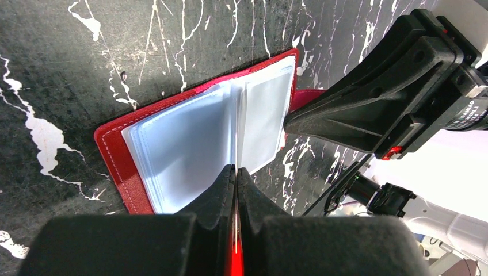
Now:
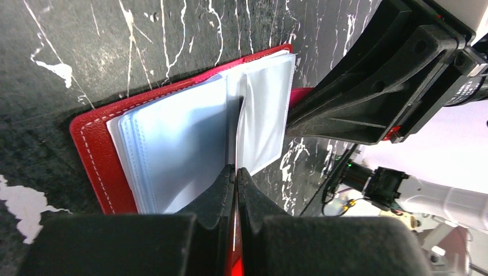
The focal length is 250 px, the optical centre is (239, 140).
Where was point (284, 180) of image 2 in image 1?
[286, 176]
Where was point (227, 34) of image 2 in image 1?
[241, 19]
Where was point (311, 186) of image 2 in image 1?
[313, 190]
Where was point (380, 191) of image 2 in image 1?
[384, 208]
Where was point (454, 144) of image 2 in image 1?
[470, 171]
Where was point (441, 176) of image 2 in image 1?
[453, 203]
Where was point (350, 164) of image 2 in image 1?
[357, 176]
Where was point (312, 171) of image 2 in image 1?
[317, 174]
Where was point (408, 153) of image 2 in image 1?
[421, 175]
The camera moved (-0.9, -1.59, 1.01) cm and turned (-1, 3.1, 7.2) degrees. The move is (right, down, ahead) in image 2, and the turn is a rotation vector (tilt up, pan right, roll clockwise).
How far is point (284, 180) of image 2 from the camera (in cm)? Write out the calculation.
In image 1: (286, 176)
Lens distortion: small
Corrected for the turn = (286, 176) rotated by (1, -3.1, -7.2) degrees = (276, 166)
Shift in y = 166 - 180 = -14 px
Pixels from centre = 166 - 140 = 26 px
Depth = (focal length * move down - pixels from centre * move ahead) / shift = (250 * (-1.59) - 26 * 1.01) / (-14) = (-397.5 - 26.26) / (-14) = -423.76 / (-14) = 30.3 cm
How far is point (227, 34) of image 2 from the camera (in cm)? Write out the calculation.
In image 1: (241, 19)
Lens distortion: small
Corrected for the turn = (241, 19) rotated by (1, -3.1, -7.2) degrees = (212, 15)
Shift in y = 15 - 34 = -19 px
Pixels from centre = 15 - 140 = -125 px
Depth = (focal length * move down - pixels from centre * move ahead) / shift = (250 * (-1.59) - (-125) * 1.01) / (-19) = (-397.5 - (-126.25)) / (-19) = -271.25 / (-19) = 14.3 cm
